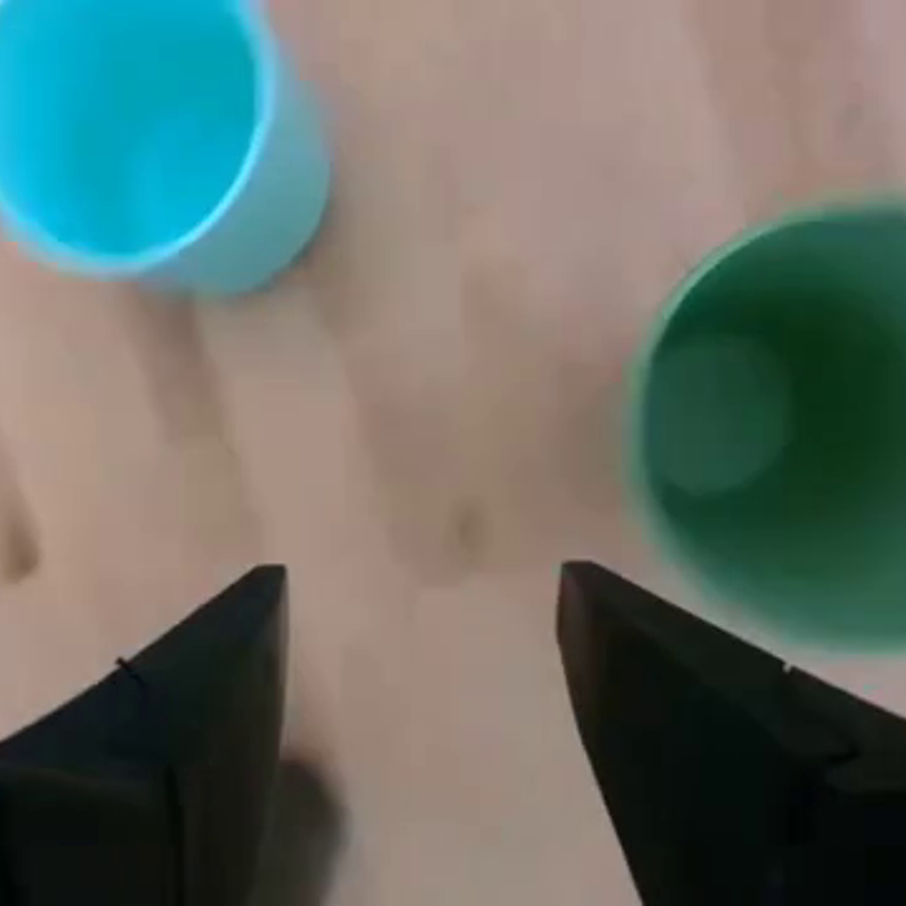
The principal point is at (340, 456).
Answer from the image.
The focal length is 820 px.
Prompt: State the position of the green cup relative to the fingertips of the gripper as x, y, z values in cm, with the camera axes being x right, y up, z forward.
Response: (12.6, 2.9, 9.5)

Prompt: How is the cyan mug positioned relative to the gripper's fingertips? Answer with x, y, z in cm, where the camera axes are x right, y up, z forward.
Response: (-7.8, 12.8, 15.9)

